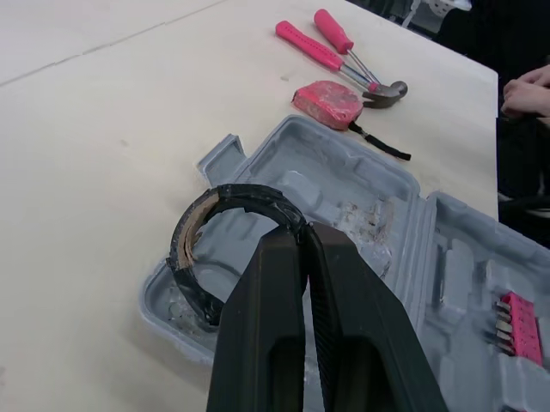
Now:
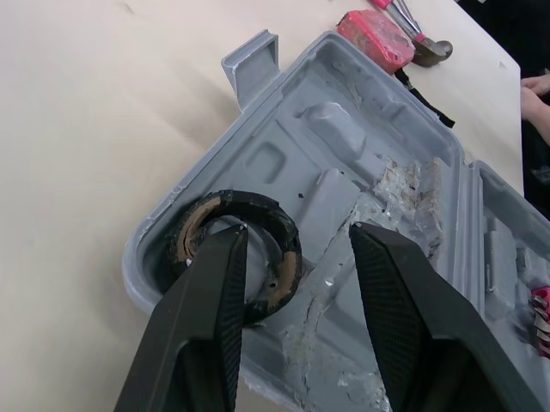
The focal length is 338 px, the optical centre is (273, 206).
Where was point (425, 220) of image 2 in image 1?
[380, 248]
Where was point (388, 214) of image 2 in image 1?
hidden
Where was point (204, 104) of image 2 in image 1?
[196, 190]
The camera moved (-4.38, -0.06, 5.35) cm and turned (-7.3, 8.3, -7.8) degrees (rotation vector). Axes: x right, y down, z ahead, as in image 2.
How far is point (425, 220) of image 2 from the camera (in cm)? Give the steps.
Match in image 1: (380, 248)
Lens distortion: small
With the camera's turn undone = (380, 248) rotated by (7.3, -8.3, 7.8) degrees = (324, 214)
Parallax in x = 324 − 425 = -101 px
Pixels from centre = 324 − 273 = 51 px
Depth = (focal length × move right − pixels from centre × move ahead) / parallax = (338 × (-4.38) − 51 × 5.35) / (-101) = (-1480.44 − 272.85) / (-101) = -1753.29 / (-101) = 17.4 cm
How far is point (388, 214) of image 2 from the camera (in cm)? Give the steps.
Match in image 1: hidden, so can't triangulate
Depth ≈ 16.2 cm
